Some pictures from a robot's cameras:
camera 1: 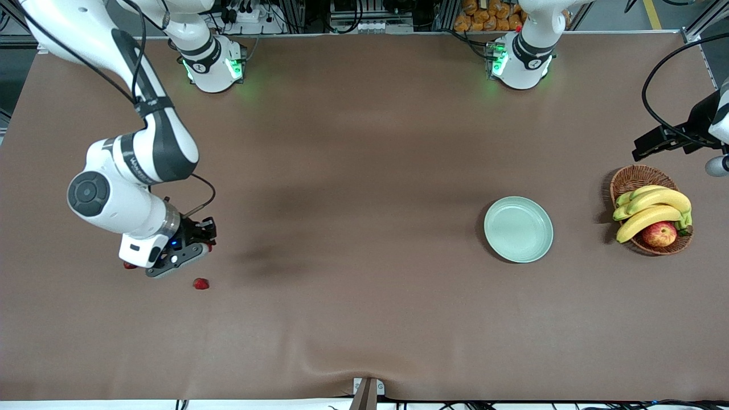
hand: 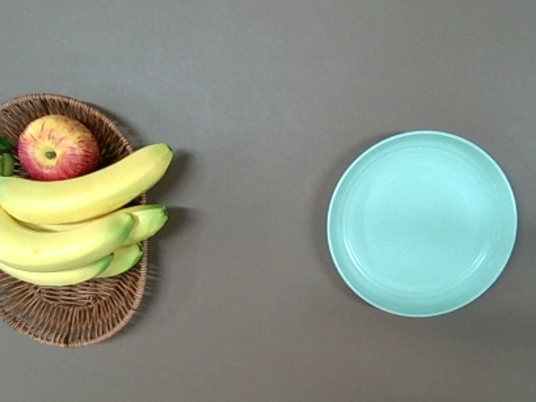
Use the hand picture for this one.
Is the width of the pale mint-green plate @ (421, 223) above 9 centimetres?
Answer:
Yes.
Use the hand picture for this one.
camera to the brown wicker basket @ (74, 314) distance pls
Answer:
59.5 centimetres.
